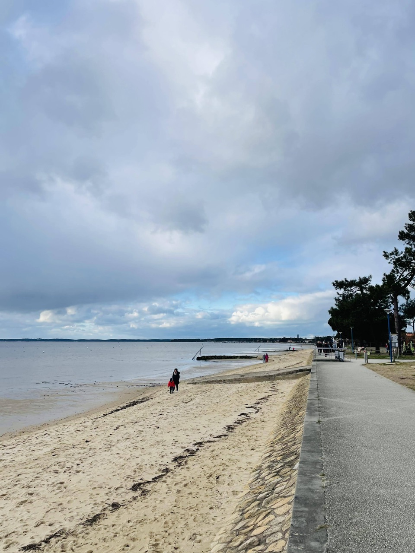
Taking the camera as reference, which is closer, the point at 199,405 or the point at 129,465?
the point at 129,465

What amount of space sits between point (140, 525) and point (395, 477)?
385 cm

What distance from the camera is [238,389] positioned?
2044 centimetres

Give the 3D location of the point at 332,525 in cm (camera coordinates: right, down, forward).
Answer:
(119, 237, 335)

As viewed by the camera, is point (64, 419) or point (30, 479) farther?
point (64, 419)

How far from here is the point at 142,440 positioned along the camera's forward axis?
414 inches

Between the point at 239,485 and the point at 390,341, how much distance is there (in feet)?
86.7

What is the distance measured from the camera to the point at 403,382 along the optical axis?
1467 centimetres

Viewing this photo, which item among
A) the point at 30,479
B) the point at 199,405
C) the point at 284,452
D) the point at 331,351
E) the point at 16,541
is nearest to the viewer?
the point at 16,541

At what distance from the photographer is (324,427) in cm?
707

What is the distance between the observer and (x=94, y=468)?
8.41 metres

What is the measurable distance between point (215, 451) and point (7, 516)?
4509 millimetres

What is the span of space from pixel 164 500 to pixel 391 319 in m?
58.4

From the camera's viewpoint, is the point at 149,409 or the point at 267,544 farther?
the point at 149,409

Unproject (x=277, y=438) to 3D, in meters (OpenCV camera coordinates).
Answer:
(1.72, 3.99, 8.66)

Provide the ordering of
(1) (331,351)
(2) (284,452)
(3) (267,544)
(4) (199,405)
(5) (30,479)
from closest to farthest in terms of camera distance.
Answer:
1. (3) (267,544)
2. (2) (284,452)
3. (5) (30,479)
4. (4) (199,405)
5. (1) (331,351)

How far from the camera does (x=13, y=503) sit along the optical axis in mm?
6961

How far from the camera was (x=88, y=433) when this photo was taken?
12445 mm

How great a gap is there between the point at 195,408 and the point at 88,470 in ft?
24.8

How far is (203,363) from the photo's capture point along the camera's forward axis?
67000 mm

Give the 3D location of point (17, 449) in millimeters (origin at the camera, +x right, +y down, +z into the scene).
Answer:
(-6199, 5636, 11453)

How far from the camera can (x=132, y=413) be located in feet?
51.4

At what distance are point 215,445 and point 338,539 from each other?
21.6ft
